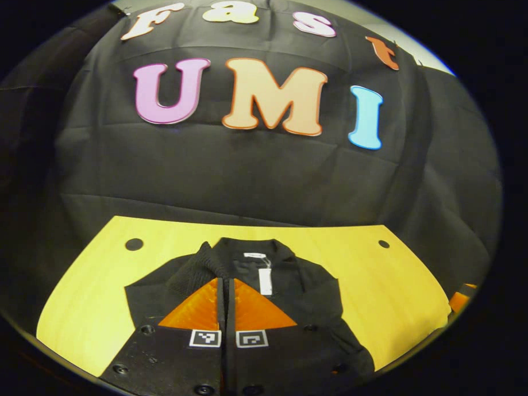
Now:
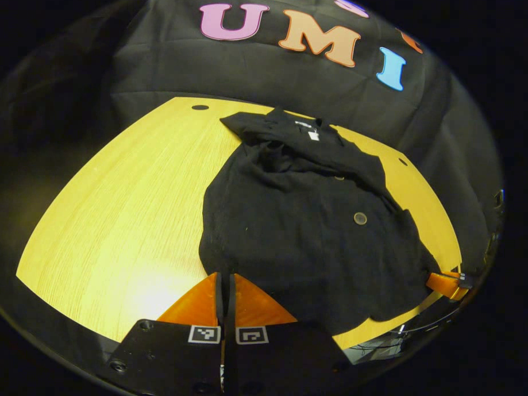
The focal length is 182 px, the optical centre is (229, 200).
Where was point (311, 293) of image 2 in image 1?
out of view
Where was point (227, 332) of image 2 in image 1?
on the gripper
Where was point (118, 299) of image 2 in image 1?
out of view
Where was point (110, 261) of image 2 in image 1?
out of view
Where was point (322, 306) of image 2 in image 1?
out of view
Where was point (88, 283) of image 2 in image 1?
out of view
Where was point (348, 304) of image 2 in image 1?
out of view
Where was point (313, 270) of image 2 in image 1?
out of view
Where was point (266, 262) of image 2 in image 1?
out of view
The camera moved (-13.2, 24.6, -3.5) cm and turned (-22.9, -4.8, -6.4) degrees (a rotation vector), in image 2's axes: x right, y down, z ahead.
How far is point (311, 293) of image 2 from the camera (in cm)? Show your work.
Same point in image 1: out of view, so can't triangulate
Estimated depth ≈ 14.3 cm
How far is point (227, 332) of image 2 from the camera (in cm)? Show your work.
Same point in image 1: it moves with the camera, so can't triangulate
Estimated depth ≈ 6.6 cm
